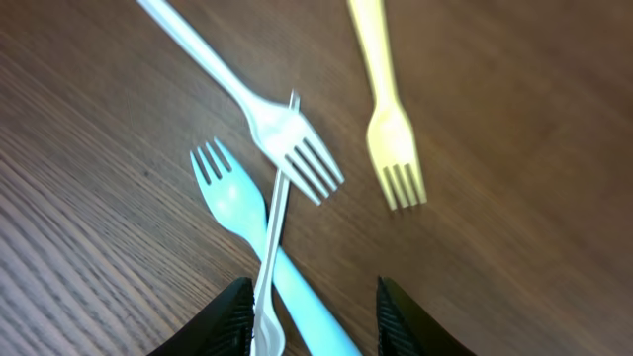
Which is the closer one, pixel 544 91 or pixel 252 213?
pixel 252 213

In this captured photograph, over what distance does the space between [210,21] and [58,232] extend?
14.0 cm

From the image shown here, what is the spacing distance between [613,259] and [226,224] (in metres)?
0.219

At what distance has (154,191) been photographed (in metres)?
0.169

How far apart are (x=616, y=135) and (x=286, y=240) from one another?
0.210m

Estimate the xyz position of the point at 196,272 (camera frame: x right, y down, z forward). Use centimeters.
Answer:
(-6.3, 4.8, 16.5)

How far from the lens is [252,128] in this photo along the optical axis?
167mm

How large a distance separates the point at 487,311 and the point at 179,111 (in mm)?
200

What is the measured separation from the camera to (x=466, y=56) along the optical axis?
7.63 inches

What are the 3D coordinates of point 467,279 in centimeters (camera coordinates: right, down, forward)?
(8.2, 5.5, 17.5)

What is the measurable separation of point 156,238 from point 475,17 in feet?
0.743

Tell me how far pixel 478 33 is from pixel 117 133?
0.717ft

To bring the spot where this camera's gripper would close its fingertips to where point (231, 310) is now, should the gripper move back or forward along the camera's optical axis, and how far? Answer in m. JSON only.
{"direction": "back", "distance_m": 0.023}

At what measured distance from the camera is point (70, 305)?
0.158 metres

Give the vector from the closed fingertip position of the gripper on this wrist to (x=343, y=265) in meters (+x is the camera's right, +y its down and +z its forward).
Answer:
(0.015, 0.012, 0.075)

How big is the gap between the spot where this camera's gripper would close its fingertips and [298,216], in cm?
7.9

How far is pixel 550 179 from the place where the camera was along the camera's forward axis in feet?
0.614

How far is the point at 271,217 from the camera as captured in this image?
0.167 meters

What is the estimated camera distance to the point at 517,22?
0.200 m

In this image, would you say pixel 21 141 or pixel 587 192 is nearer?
pixel 21 141

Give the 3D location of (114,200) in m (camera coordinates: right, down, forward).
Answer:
(-0.106, 0.011, 0.166)

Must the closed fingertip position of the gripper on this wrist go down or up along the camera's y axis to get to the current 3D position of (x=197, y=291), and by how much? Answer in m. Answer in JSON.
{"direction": "down", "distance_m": 0.024}

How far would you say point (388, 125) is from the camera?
17.7 cm

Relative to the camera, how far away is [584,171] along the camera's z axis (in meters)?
0.190
